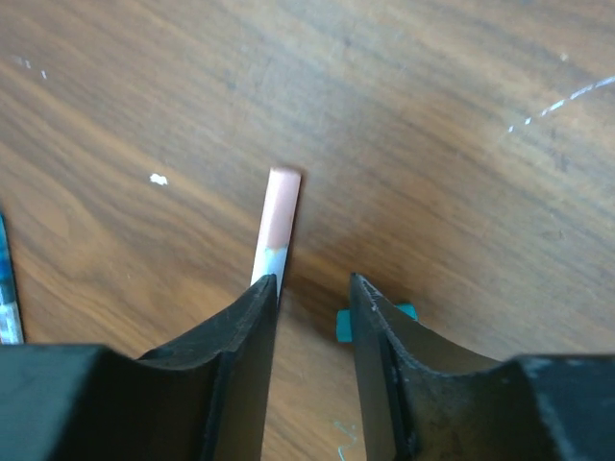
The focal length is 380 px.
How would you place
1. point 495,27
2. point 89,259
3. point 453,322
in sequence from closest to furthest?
point 495,27 < point 453,322 < point 89,259

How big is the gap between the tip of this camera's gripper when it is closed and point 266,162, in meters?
0.050

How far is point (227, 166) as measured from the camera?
0.155 meters

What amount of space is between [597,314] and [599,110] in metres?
0.068

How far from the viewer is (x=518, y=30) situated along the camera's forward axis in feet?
0.381

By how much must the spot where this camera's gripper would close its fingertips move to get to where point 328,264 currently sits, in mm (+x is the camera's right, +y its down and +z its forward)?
(7, -7, 4)

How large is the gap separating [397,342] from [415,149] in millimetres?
77

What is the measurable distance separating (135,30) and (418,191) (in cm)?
13.1

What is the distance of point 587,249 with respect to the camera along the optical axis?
4.94 inches

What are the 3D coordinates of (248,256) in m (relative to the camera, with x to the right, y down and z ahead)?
(-0.029, 0.009, 0.163)

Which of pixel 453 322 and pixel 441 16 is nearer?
pixel 441 16

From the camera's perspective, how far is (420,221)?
5.47 inches

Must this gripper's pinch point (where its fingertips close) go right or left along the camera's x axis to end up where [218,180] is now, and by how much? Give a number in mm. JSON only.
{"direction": "left", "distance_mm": 39}

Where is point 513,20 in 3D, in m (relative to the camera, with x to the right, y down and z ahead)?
(0.062, -0.067, 0.116)

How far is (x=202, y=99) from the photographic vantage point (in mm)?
151

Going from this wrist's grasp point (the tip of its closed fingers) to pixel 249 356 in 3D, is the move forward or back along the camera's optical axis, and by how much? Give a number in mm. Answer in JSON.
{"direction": "back", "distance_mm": 62}

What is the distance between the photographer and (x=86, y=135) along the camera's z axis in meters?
0.172

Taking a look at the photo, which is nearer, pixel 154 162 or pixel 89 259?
pixel 154 162

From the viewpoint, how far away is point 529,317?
136mm

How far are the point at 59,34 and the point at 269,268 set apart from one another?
0.138 meters

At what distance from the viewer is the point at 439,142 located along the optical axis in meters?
0.131

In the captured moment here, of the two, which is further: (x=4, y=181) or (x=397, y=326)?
(x=4, y=181)

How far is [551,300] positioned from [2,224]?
0.261 meters

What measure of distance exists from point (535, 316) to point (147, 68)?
0.590 ft

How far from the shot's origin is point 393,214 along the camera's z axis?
0.141 meters

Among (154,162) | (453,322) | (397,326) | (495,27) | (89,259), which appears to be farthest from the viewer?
(89,259)

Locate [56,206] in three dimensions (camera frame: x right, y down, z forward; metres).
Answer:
(-0.130, -0.015, 0.188)
